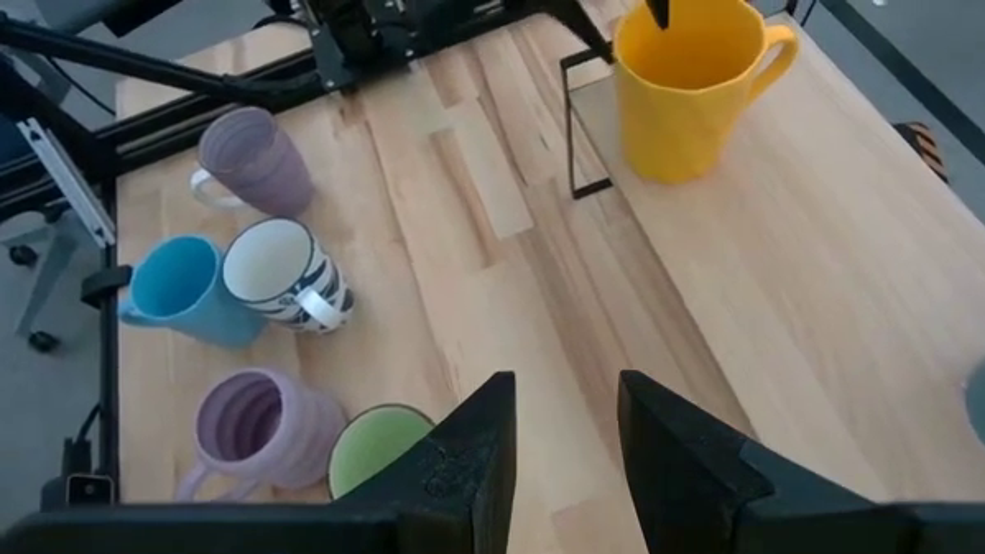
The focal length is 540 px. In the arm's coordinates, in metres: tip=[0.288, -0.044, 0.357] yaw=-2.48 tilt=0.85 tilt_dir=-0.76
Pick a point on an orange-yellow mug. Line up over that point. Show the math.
Orange-yellow mug: pixel (693, 76)
Going straight down, the gripper lands at: (606, 530)
Error right in the picture ~ 0.082 m
Error up in the picture ~ 0.276 m
Picture right, in the arm's axes = (cos(yaw), sin(yaw)) = (cos(-2.48), sin(-2.48)) = (-0.789, -0.614)
Picture up, in the arm's axes = (-sin(yaw), cos(yaw)) = (0.614, -0.789)
Move = error right * picture right + error up * picture up = 0.082 * (-0.789, -0.614) + 0.276 * (0.614, -0.789) = (0.105, -0.268) m
Goal = tip + move = (0.288, -0.044) + (0.105, -0.268) = (0.393, -0.312) m
Length of the move = sqrt(0.105**2 + (-0.268)**2) = 0.288 m
Already lined up (within 0.02 m)? 0.288 >= 0.02, so no
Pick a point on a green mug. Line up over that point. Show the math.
Green mug: pixel (388, 428)
Going straight down, the gripper lands at: (606, 530)
Error right in the picture ~ -0.159 m
Error up in the picture ~ 0.066 m
Picture right, in the arm's axes = (cos(yaw), sin(yaw)) = (cos(-2.48), sin(-2.48)) = (-0.789, -0.614)
Picture up, in the arm's axes = (-sin(yaw), cos(yaw)) = (0.614, -0.789)
Move = error right * picture right + error up * picture up = -0.159 * (-0.789, -0.614) + 0.066 * (0.614, -0.789) = (0.166, 0.046) m
Goal = tip + move = (0.288, -0.044) + (0.166, 0.046) = (0.454, 0.002) m
Length of the move = sqrt(0.166**2 + 0.046**2) = 0.172 m
Already lined up (within 0.02 m)? 0.172 >= 0.02, so no
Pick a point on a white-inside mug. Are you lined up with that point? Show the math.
White-inside mug: pixel (283, 277)
Going straight down, the gripper lands at: (606, 530)
Error right in the picture ~ -0.257 m
Error up in the picture ~ 0.190 m
Picture right, in the arm's axes = (cos(yaw), sin(yaw)) = (cos(-2.48), sin(-2.48)) = (-0.789, -0.614)
Picture up, in the arm's axes = (-sin(yaw), cos(yaw)) = (0.614, -0.789)
Move = error right * picture right + error up * picture up = -0.257 * (-0.789, -0.614) + 0.190 * (0.614, -0.789) = (0.319, 0.008) m
Goal = tip + move = (0.288, -0.044) + (0.319, 0.008) = (0.607, -0.036) m
Length of the move = sqrt(0.319**2 + 0.008**2) = 0.319 m
Lined up (within 0.02 m)? 0.319 >= 0.02, so no
